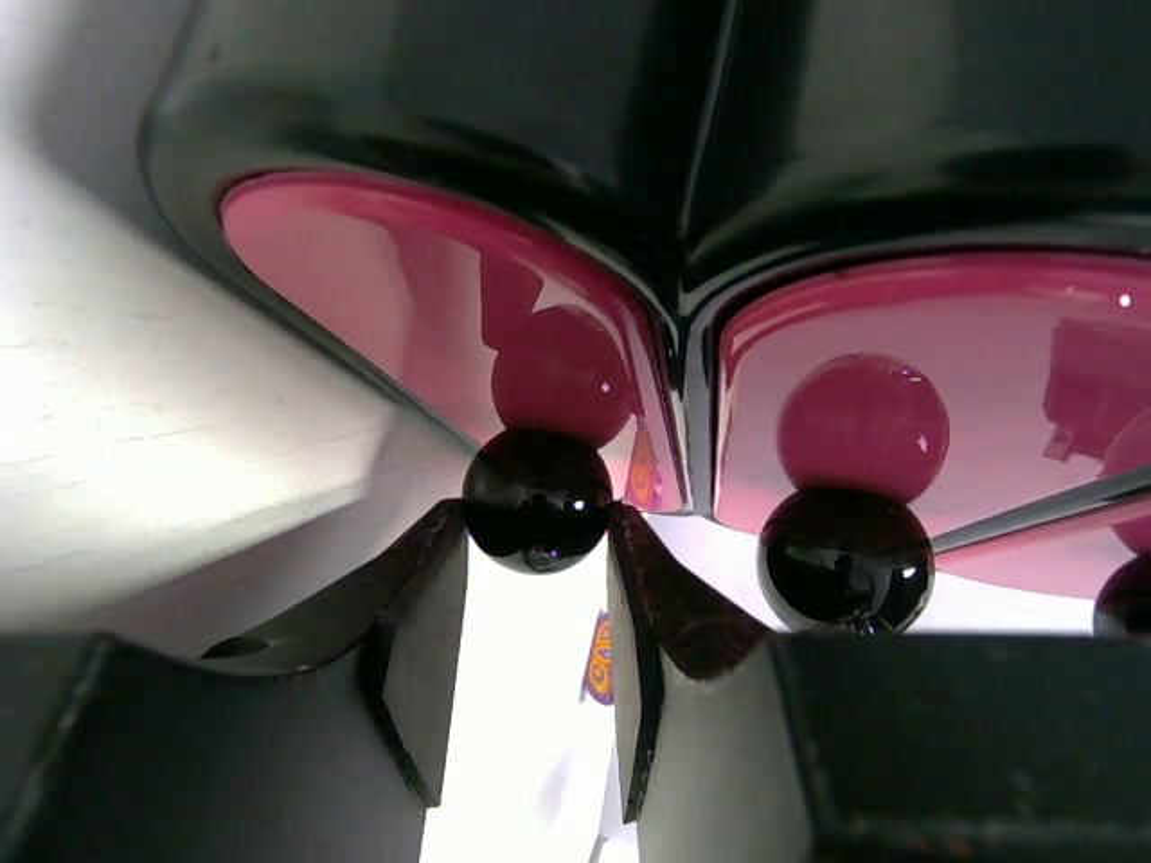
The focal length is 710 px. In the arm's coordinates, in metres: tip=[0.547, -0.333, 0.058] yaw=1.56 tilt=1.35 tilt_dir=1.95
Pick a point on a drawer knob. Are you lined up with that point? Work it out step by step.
Drawer knob: pixel (536, 489)
Going straight down, the gripper lands at: (536, 517)
Gap right in the picture: about -0.011 m
Gap up in the picture: about 0.015 m
Picture right, in the arm's axes = (cos(yaw), sin(yaw)) = (cos(1.56), sin(1.56)) = (0.011, 1.000)
Picture up, in the arm's axes = (-sin(yaw), cos(yaw)) = (-1.000, 0.011)
Move = gap right * picture right + gap up * picture up = -0.011 * (0.011, 1.000) + 0.015 * (-1.000, 0.011) = (-0.015, -0.011) m
New position = tip + move = (0.547, -0.333) + (-0.015, -0.011) = (0.532, -0.344) m
Distance to move = sqrt((-0.015)^2 + (-0.011)^2) = 0.019 m
Lined up (within 0.02 m)? 0.019 < 0.02, so yes
